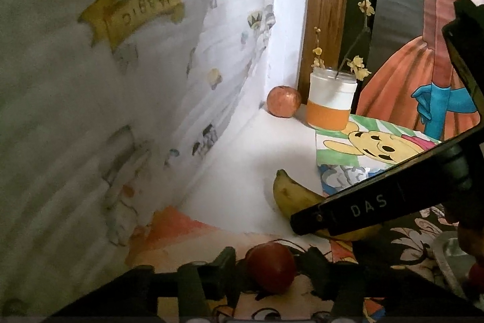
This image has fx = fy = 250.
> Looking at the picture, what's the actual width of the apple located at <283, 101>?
6.3 centimetres
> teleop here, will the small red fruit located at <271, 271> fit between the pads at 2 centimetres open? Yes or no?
no
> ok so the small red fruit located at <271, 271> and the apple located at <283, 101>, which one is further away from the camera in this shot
My answer is the apple.
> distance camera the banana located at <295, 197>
Maybe 20.7 centimetres.
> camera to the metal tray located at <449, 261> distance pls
18.2 centimetres.
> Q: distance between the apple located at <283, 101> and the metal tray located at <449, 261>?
~36.4 centimetres
